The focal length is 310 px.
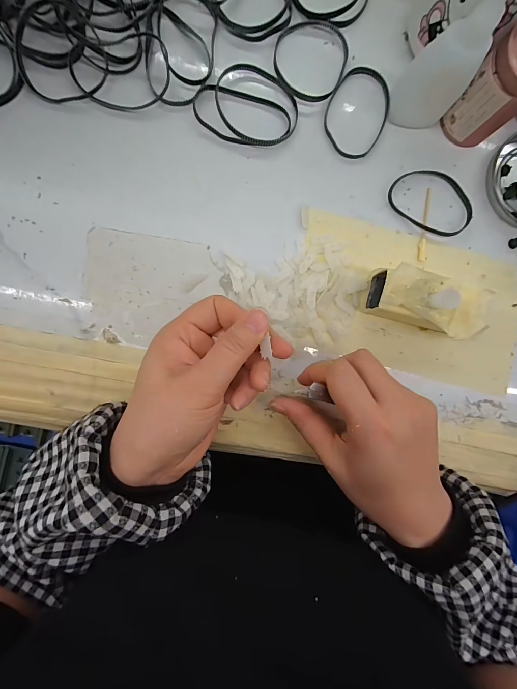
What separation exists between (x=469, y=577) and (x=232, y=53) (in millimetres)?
390

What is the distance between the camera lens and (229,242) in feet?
0.806

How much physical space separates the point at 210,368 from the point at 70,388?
0.415ft

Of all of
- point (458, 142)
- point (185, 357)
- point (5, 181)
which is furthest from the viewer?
point (458, 142)

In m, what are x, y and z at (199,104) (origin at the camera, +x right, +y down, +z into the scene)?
(-0.044, -0.179, 0.234)

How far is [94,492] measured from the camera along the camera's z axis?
15.9cm

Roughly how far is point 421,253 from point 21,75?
328 millimetres

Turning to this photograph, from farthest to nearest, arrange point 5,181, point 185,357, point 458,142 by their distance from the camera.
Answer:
point 458,142, point 5,181, point 185,357

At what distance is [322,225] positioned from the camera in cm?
24.9

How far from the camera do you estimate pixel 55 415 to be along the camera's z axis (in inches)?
9.22

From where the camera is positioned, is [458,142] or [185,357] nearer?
[185,357]

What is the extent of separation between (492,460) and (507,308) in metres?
0.130

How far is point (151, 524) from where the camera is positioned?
179 millimetres

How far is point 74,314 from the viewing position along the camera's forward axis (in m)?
0.238

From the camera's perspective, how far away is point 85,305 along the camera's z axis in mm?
238

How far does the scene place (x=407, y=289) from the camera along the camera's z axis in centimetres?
22.4

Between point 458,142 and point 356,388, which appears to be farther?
point 458,142

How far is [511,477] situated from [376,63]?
14.15 inches

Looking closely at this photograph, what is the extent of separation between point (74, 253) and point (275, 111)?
0.187m

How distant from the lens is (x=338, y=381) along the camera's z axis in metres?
0.197

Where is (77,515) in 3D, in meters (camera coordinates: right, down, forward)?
(-0.091, 0.086, 0.158)

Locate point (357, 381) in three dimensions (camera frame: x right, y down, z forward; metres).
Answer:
(0.062, 0.023, 0.197)

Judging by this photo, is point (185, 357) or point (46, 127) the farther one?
point (46, 127)
